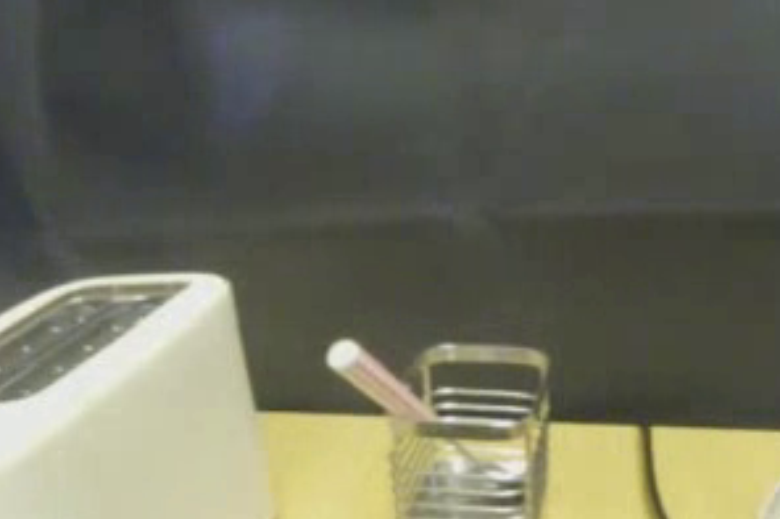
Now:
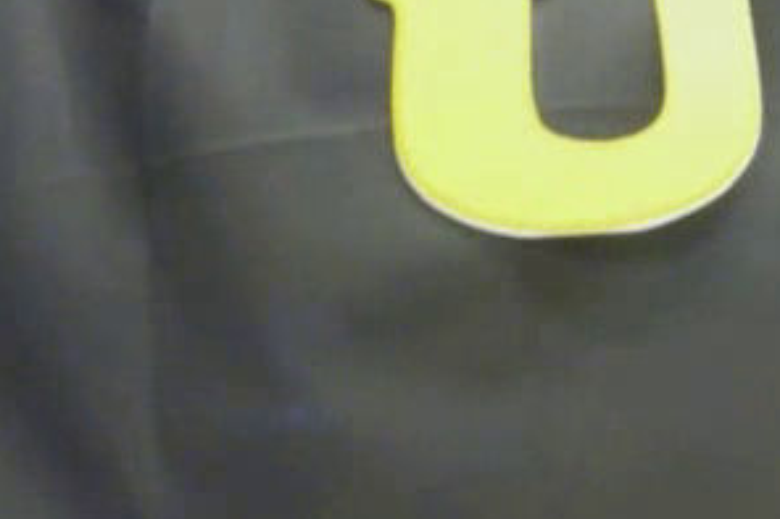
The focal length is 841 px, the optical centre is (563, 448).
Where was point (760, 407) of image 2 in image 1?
[725, 65]
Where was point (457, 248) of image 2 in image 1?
out of view
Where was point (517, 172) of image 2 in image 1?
out of view
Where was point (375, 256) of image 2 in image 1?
out of view
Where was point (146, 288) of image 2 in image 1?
out of view
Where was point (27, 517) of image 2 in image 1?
out of view
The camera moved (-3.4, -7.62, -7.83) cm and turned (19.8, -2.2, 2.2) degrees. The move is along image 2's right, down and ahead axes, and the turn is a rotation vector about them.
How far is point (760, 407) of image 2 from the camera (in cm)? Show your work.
Same point in image 1: (725, 65)
Lens distortion: too large to triangulate
Depth: about 68.4 cm
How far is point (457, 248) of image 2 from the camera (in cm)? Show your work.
Same point in image 1: out of view, so can't triangulate
Depth: about 66.8 cm
